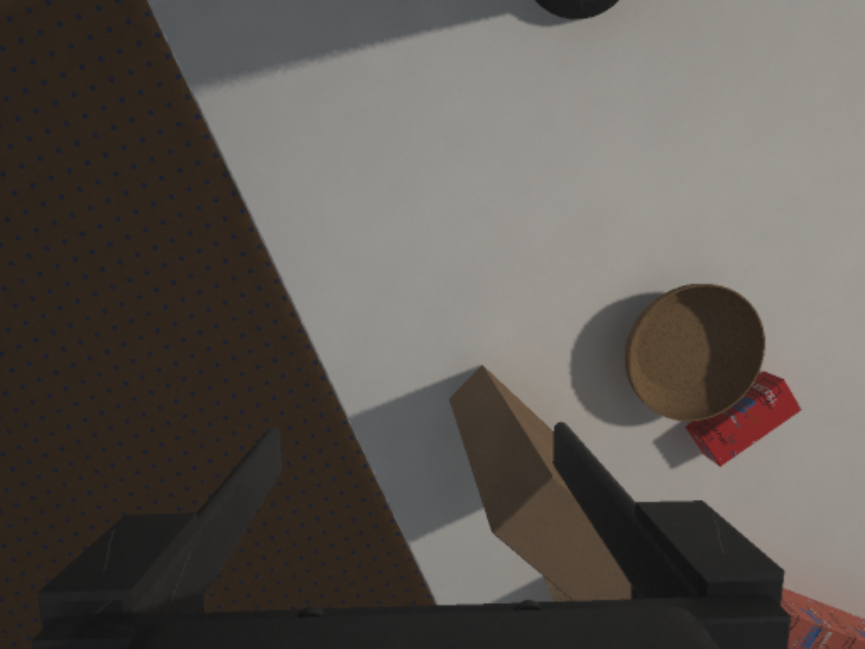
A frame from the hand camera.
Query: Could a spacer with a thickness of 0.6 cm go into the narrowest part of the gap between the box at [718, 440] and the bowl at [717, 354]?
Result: yes
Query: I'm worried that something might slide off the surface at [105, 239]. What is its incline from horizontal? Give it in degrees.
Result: 0
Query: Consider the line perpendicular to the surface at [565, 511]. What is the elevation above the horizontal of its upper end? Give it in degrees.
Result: 90
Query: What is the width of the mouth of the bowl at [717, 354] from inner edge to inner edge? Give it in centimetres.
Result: 10.6
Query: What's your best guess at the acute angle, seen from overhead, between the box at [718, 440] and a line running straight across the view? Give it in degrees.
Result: 37
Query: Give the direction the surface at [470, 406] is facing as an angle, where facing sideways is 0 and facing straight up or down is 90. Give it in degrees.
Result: 0
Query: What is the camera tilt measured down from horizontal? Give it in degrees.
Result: 77
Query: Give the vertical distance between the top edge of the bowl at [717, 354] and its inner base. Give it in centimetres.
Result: 2.4
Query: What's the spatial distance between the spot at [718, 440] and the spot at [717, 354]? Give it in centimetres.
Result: 7.0
